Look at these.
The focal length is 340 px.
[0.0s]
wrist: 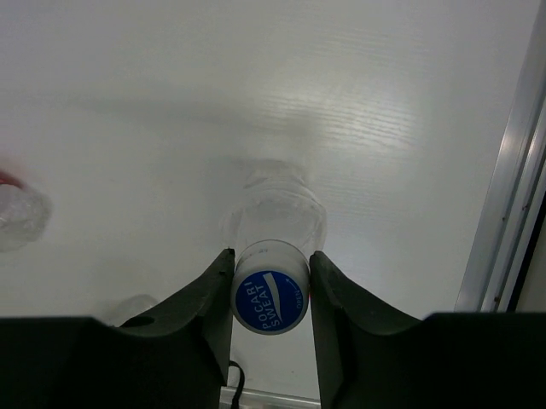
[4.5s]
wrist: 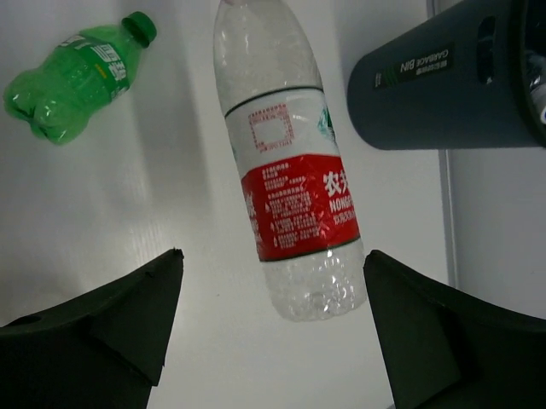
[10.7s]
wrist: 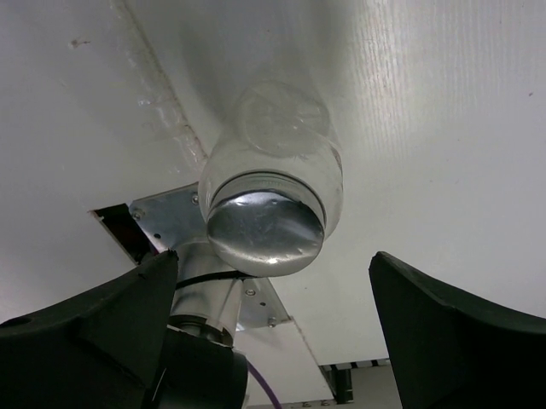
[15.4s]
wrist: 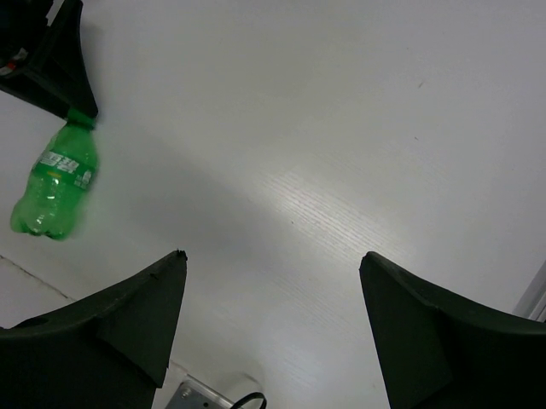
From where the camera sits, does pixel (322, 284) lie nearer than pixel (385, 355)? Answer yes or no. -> No.
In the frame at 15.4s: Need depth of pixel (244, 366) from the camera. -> ~0.432 meters.
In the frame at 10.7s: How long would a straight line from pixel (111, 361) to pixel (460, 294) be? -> ~0.098 meters.
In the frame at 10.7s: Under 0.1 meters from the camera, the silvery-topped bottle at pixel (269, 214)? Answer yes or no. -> No.
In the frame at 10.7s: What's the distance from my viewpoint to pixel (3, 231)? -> ~0.332 meters.
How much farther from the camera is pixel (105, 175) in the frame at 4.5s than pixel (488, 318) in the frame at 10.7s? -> 0.279 meters.
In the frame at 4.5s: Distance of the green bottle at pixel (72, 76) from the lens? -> ~0.286 meters.
